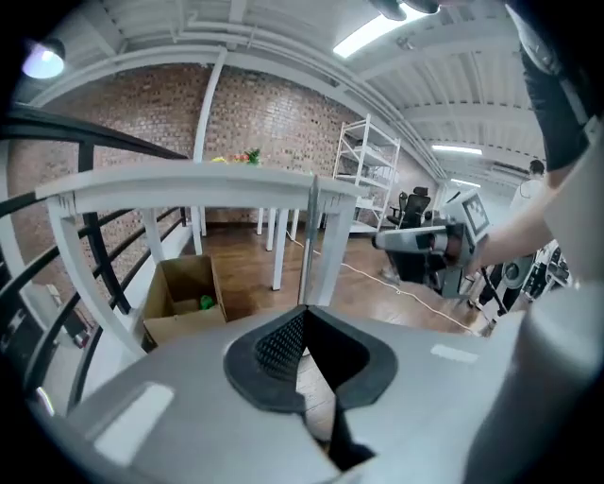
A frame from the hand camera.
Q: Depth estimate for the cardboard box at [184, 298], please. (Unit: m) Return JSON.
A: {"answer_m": 0.690}
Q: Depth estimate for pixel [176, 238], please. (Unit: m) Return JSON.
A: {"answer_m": 1.173}
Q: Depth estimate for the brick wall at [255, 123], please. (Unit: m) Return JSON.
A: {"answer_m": 1.555}
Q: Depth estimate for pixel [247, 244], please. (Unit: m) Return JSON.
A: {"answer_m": 1.566}
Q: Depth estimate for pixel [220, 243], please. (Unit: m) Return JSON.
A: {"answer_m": 1.472}
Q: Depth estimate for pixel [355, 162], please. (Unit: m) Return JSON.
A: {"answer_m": 2.511}
